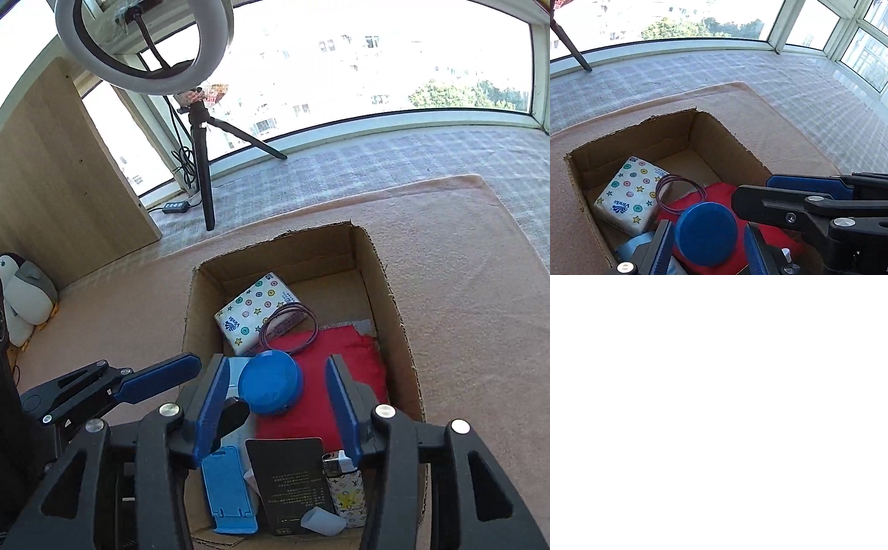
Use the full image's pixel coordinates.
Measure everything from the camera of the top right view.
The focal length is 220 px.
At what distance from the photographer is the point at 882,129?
72.3 centimetres

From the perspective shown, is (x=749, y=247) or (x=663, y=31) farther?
(x=663, y=31)

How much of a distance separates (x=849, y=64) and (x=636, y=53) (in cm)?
144.2

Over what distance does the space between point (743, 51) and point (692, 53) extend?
0.727 ft

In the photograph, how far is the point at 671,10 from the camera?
0.49 metres

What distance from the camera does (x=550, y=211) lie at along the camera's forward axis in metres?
0.18

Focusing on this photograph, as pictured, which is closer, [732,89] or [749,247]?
[749,247]

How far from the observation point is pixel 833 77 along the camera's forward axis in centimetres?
94.9

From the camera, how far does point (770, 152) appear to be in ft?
1.15

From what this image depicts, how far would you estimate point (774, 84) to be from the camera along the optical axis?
1.889 feet

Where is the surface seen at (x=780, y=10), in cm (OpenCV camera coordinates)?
(24.7, -51.5, 74.7)

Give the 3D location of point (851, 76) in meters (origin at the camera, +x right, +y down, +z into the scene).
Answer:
(0.908, -0.451, 1.270)

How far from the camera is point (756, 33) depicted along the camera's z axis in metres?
0.77

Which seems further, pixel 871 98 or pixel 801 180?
pixel 871 98

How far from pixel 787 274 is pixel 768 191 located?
42 millimetres

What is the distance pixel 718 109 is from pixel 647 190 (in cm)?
23.3

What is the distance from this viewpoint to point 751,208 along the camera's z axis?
10.4 cm
